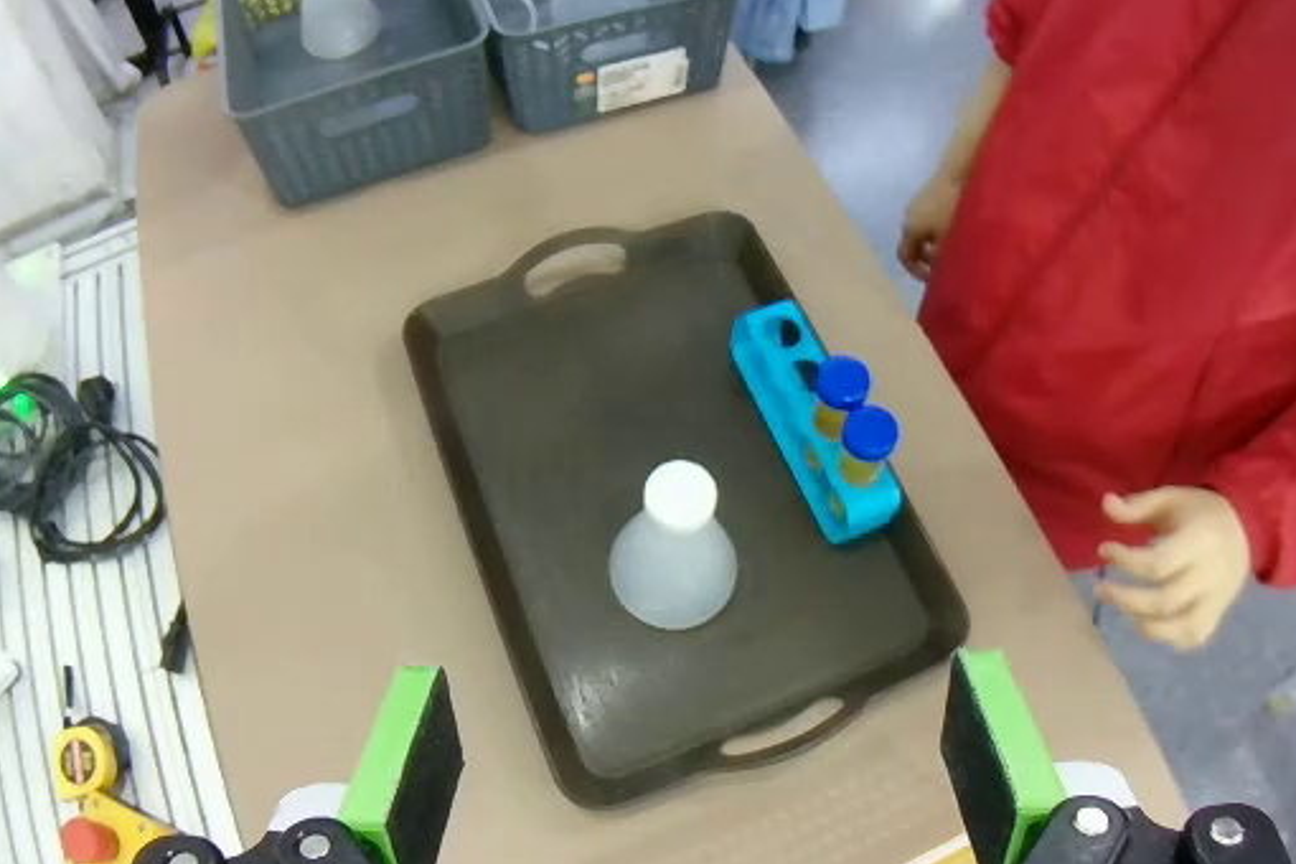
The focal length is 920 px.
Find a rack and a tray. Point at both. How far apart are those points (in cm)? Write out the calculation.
Rack: at (778, 364), depth ~ 62.3 cm
Tray: at (509, 428), depth ~ 65.7 cm
Gap in the image plane ~ 19.5 cm
Depth gap = 65.7 - 62.3 = 3.4 cm
Distance = sqrt(gap in the image plane**2 + depth gap**2) = sqrt(19.5**2 + 3.4**2) = 19.8 cm
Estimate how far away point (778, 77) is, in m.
2.154
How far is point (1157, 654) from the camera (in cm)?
148.9
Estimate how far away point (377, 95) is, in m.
0.674
